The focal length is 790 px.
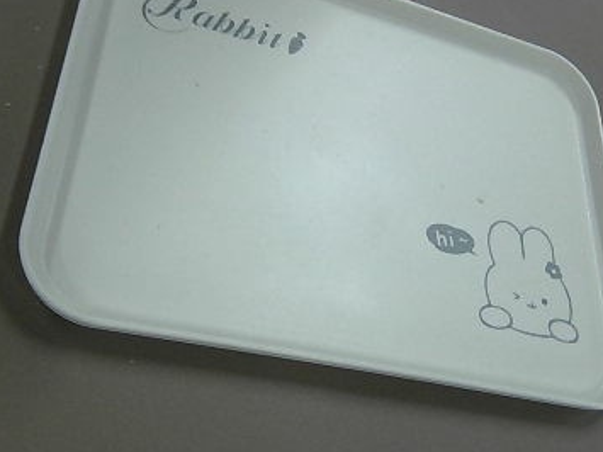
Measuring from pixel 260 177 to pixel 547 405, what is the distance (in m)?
0.177

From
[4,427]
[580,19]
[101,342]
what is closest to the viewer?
[4,427]

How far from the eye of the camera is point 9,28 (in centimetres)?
35.5

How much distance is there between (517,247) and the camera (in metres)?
0.419

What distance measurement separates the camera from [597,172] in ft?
1.517

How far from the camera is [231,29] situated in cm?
40.2

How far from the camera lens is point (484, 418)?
1.212 ft

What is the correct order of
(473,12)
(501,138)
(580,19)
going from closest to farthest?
(501,138), (473,12), (580,19)

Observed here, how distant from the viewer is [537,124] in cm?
46.4

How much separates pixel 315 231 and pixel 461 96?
0.138 meters

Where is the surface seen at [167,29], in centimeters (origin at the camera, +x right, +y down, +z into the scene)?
(-6.6, -9.7, 38.6)

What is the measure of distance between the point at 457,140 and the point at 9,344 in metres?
0.254

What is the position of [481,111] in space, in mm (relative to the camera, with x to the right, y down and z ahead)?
(103, -66, 450)

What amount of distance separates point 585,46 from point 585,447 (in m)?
0.266

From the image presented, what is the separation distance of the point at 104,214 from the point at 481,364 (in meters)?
0.188

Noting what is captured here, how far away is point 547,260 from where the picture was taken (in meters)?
0.423

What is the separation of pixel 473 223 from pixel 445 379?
93 millimetres

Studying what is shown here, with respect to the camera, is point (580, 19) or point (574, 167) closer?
point (574, 167)

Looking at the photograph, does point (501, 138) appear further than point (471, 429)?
Yes

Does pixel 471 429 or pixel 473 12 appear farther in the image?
pixel 473 12

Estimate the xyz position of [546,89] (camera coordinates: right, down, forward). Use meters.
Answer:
(0.150, -0.084, 0.480)

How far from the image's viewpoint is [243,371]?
333mm

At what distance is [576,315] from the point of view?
41.6 cm
